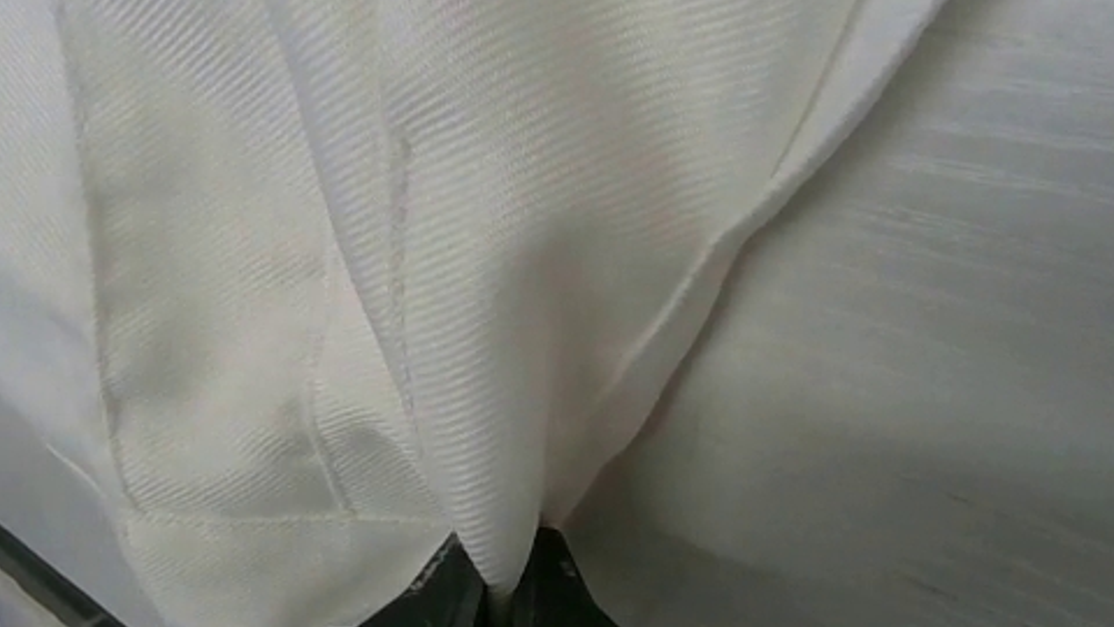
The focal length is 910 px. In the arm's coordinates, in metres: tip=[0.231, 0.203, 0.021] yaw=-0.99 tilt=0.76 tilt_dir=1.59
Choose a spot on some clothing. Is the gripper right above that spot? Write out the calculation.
Clothing: at (386, 135)
Spot straight below the gripper: (544, 528)
Gap right in the image ~ -0.004 m
Gap up in the image ~ 0.067 m
Image right, in the arm's axes = (cos(yaw), sin(yaw)) = (cos(-0.99), sin(-0.99)) = (0.549, -0.836)
Image up, in the arm's axes = (-sin(yaw), cos(yaw)) = (0.836, 0.549)
Move = gap right * image right + gap up * image up = -0.004 * (0.549, -0.836) + 0.067 * (0.836, 0.549) = (0.054, 0.040) m
Target = tip + move = (0.231, 0.203) + (0.054, 0.040) = (0.285, 0.243) m
Length of the move = sqrt(0.054**2 + 0.040**2) = 0.067 m
Lined up (within 0.02 m)? 0.067 >= 0.02, so no
